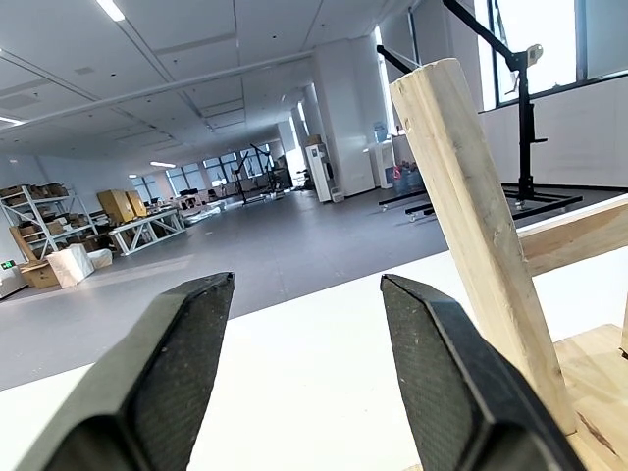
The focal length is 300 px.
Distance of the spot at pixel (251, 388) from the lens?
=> I'd estimate 31.9 centimeters.
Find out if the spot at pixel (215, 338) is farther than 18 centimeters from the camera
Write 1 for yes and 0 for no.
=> 0
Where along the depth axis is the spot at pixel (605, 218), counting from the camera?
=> That's 16.7 centimeters.
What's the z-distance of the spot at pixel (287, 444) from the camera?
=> About 24.4 centimeters.
